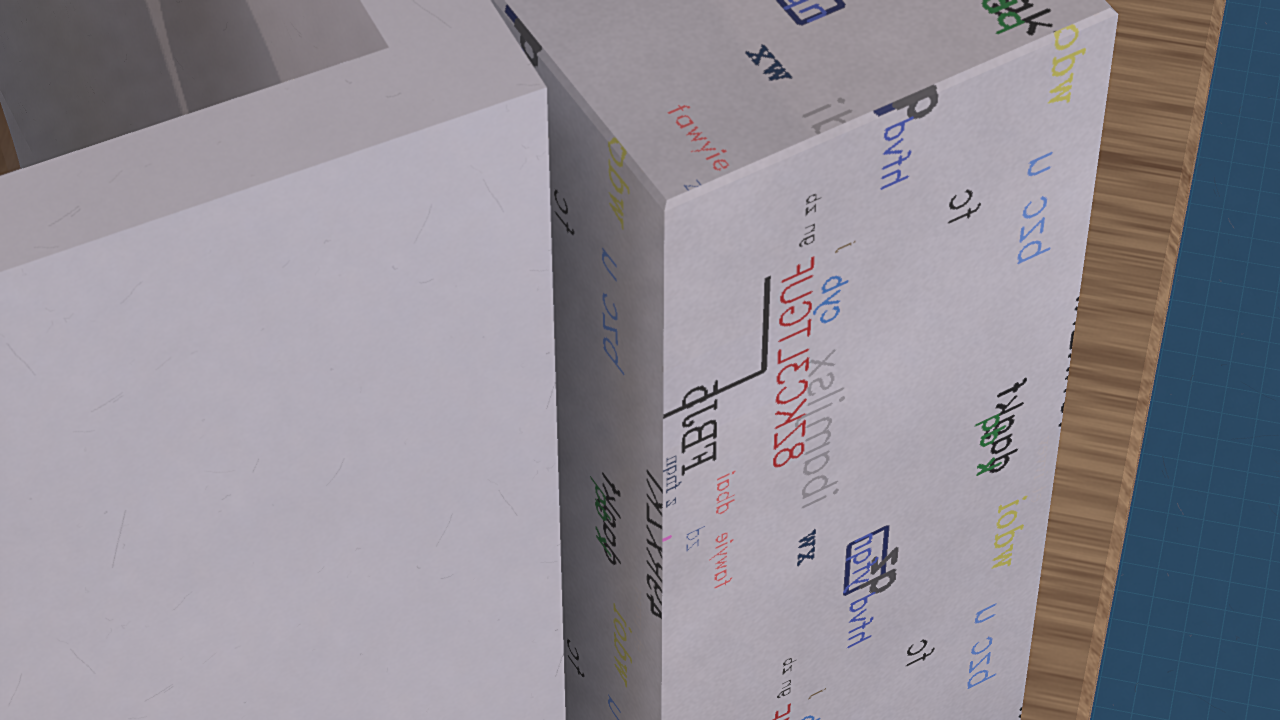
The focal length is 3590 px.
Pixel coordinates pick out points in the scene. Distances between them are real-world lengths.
Measured point to point, the spot at pixel (856, 466) and the spot at pixel (855, 192) are 5.6 centimeters apart.
The spot at pixel (696, 484) appears at a camera distance of 47.2 centimeters.
In the real scene, the spot at pixel (311, 49) and the spot at pixel (1030, 673) are separated by 22.7 centimeters, point to point.
The estimated depth of the spot at pixel (327, 425) from the camera is 44.2 centimeters.
The scene depth at the spot at pixel (1030, 673) is 63.1 centimeters.
The distance of the spot at pixel (1201, 394) from the spot at pixel (696, 484) is about 105.7 centimeters.
The spot at pixel (856, 466) appears at a camera distance of 49.0 centimeters.
